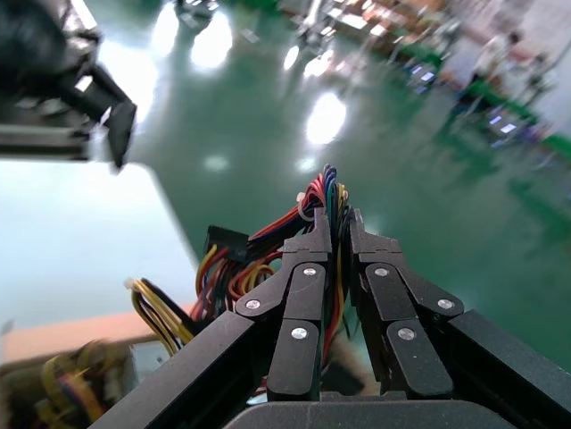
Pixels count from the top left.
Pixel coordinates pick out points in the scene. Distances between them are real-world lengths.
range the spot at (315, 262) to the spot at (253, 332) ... 0.032 metres
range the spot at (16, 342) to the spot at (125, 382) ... 0.110 metres
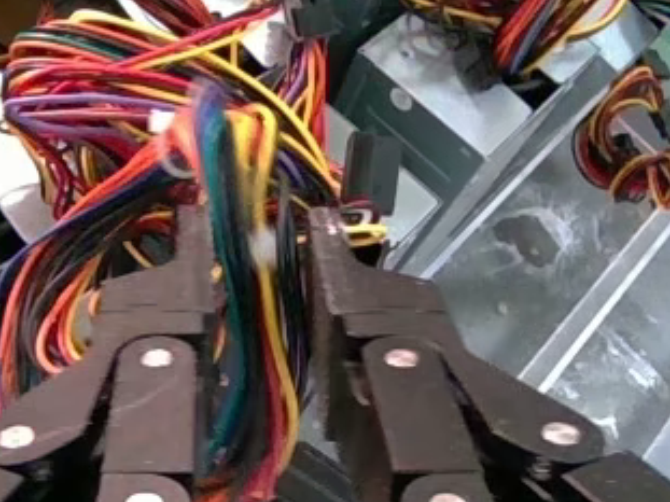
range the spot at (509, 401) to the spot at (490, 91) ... 0.255 metres
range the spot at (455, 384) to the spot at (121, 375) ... 0.040 metres
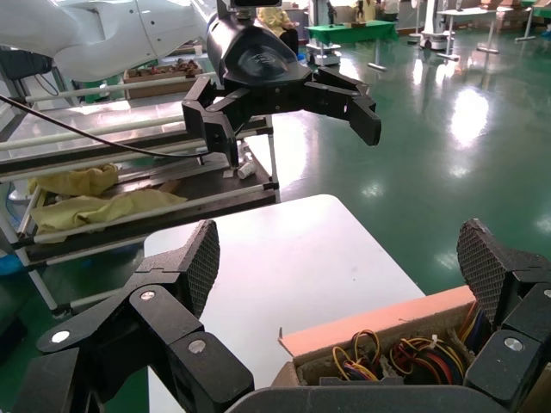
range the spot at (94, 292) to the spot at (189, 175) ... 0.739 metres
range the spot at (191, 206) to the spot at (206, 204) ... 0.069 metres
